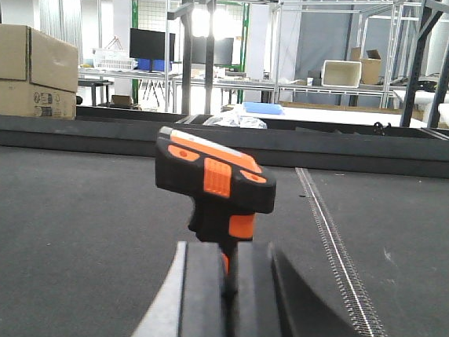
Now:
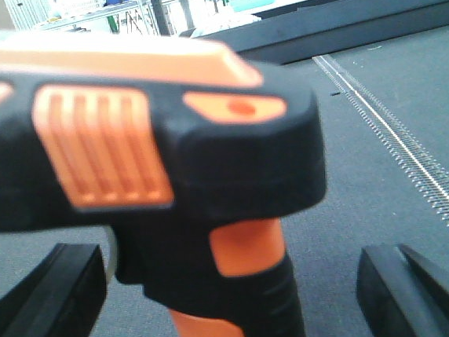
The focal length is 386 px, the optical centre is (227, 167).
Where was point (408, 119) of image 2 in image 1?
[341, 223]
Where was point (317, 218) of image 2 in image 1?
hidden
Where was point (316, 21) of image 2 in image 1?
[304, 144]
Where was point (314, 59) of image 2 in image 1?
[296, 169]
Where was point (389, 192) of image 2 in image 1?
[313, 257]
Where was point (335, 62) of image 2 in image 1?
[309, 175]
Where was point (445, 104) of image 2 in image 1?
[366, 222]
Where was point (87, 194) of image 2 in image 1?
[208, 188]
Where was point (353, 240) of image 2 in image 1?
hidden
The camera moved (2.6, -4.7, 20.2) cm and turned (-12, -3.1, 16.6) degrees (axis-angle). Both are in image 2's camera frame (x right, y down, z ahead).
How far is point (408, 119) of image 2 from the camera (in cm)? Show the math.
Same point in image 1: (341, 223)
Lens distortion: small
Corrected for the turn = (341, 223) rotated by (12, 3.1, -16.6) degrees = (364, 105)
Parallax in x = 364 - 408 = -44 px
Pixels from centre = 364 - 227 = 137 px
Depth = (focal length * move right - pixels from centre * move ahead) / parallax = (386 * 2.6 - 137 * 20.2) / (-44) = (1003.6 - 2767.4) / (-44) = -1763.8 / (-44) = 40.1 cm
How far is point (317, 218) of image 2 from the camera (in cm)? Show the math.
Same point in image 1: hidden, so can't triangulate
Depth ~ 28.5 cm
